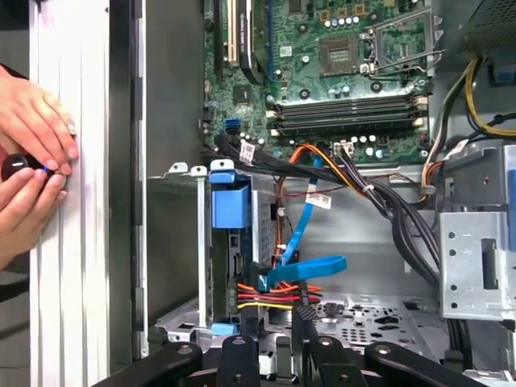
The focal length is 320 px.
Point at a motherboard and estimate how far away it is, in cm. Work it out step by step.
Pixel: (330, 74)
Edge pixels: (205, 79), (430, 83)
Size in the image = sqrt((430 - 205)**2 + (83 - 79)**2) = 225 px
Actual size ~ 25.0 cm
Depth = focal length * actual size / size in the image = 320 * 25.0 / 225 = 35.6 cm
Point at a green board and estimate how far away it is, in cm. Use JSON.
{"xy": [303, 39], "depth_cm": 35.7}
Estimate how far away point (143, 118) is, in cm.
23.3
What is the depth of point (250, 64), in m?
0.302
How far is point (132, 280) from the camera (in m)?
0.226
